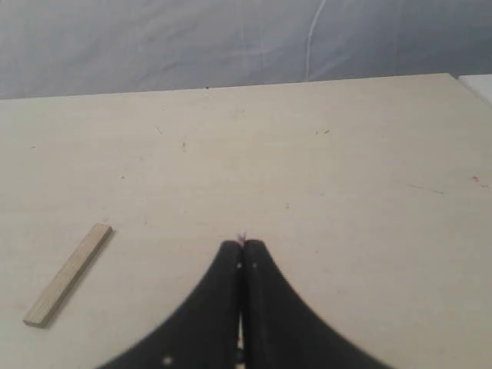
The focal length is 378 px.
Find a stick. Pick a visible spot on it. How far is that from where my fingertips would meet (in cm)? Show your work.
Where the fingertips would meet: pixel (243, 269), depth ≈ 12.0 cm
Stick: pixel (68, 274), depth ≈ 34.3 cm
Forward = object depth - fingertip depth = 34.3 - 12.0 = 22.3 cm
Right of the fingertips ≈ -15.8 cm
Down from the fingertips ≈ 6.2 cm
Distance = sqrt(forward^2 + right^2 + down^2) = sqrt(22.3^2 + (-15.8)^2 + 6.2^2) = 28.0 cm
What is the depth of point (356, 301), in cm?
30.9
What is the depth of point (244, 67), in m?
0.81
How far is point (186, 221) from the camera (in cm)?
39.6
